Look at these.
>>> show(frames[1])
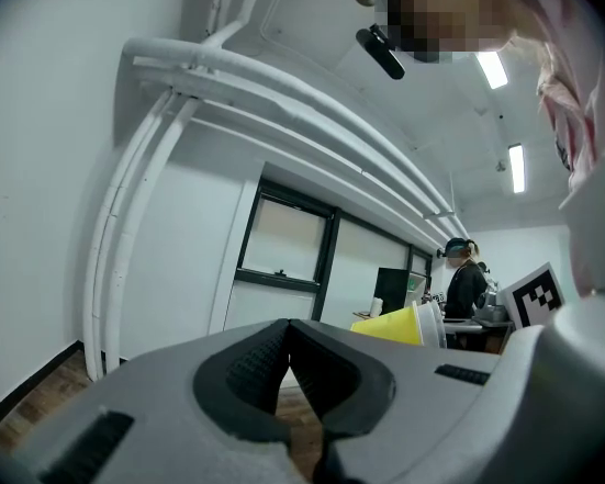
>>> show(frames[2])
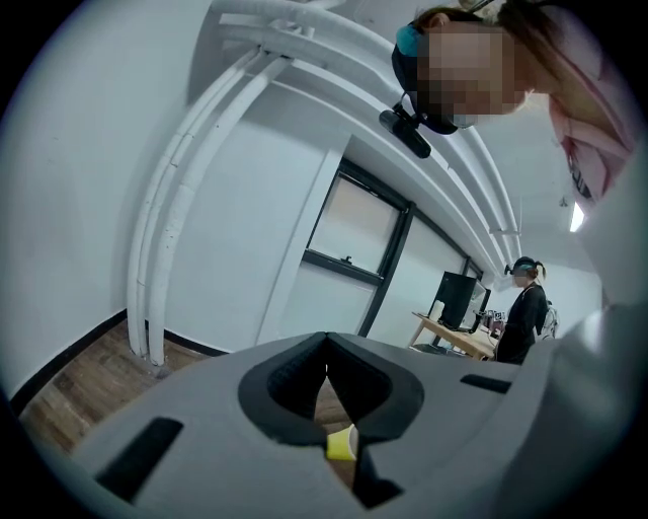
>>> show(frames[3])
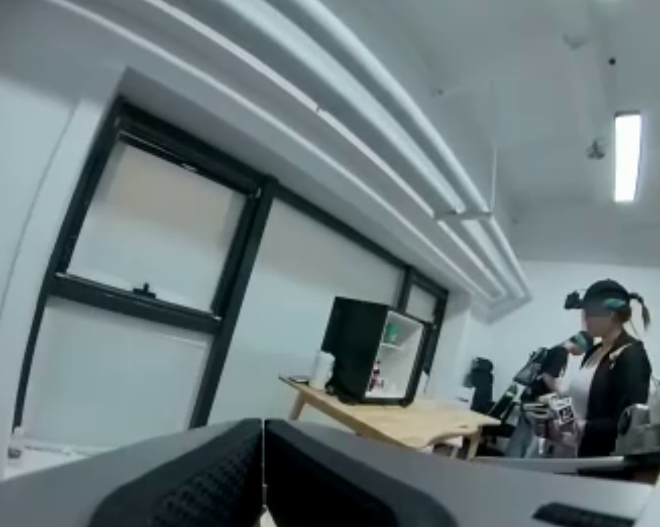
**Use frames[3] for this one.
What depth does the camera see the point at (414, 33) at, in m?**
2.11 m

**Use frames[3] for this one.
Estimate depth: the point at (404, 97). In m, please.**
1.24 m

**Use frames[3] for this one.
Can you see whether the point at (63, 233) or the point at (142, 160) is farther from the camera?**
the point at (142, 160)

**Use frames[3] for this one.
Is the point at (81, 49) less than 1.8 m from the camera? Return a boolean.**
true

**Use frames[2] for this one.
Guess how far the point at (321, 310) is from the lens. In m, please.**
1.34 m

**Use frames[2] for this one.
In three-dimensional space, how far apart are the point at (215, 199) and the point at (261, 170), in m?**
0.31 m

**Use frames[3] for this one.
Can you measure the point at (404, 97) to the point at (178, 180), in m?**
1.13 m

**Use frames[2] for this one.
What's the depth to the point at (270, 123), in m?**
0.73 m

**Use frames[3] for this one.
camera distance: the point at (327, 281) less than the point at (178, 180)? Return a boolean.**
false

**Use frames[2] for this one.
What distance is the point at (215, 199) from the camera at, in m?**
0.71 m

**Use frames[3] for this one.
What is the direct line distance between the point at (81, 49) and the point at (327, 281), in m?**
1.90 m

